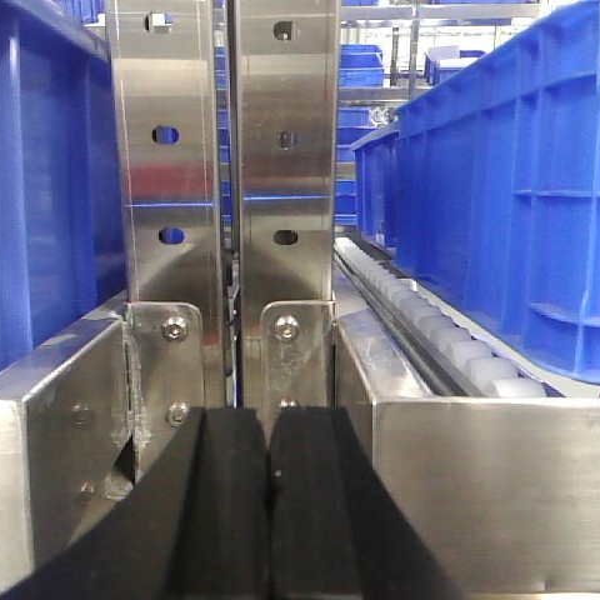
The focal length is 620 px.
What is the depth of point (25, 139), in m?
0.278
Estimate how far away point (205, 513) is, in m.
0.081
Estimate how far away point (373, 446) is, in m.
0.206
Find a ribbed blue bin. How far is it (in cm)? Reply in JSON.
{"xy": [546, 188], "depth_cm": 26.9}
